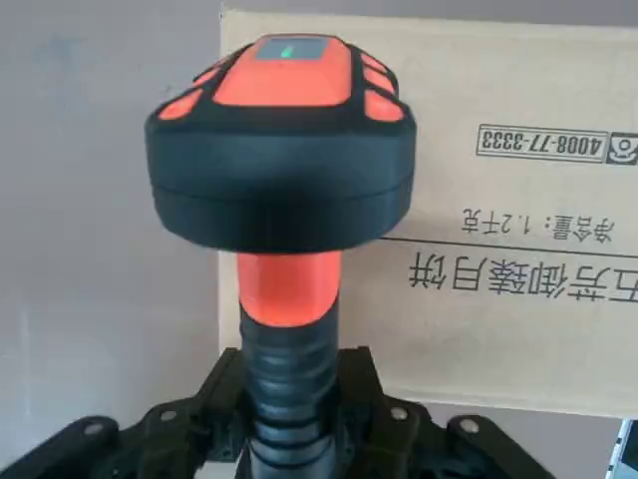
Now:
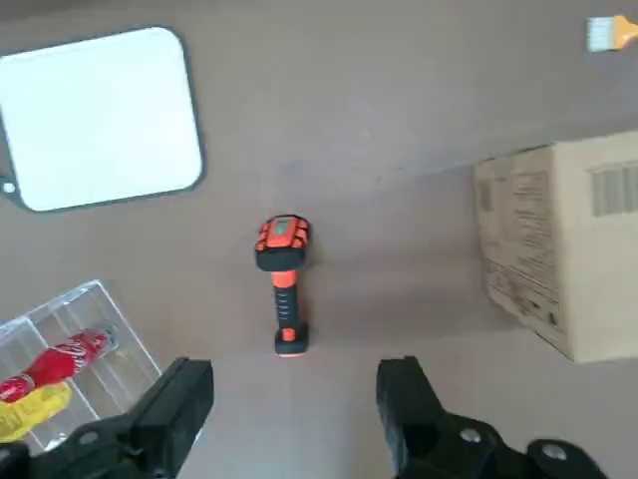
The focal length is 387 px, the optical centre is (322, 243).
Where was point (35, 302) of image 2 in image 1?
out of view
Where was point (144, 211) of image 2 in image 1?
out of view
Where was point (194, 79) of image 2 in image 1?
out of view
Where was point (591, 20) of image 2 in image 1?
out of view
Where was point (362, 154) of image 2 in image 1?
[148, 47]
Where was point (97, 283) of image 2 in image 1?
out of view
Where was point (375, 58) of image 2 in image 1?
out of view
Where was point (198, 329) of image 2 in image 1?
out of view
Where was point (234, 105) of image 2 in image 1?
out of view
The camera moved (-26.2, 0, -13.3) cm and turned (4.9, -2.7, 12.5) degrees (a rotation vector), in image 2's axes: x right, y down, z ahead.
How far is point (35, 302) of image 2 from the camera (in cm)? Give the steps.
Match in image 1: out of view, so can't triangulate
Depth by eye ≈ 64.0 cm
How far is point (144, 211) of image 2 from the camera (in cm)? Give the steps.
Match in image 1: out of view, so can't triangulate
Depth by eye ≈ 60.4 cm
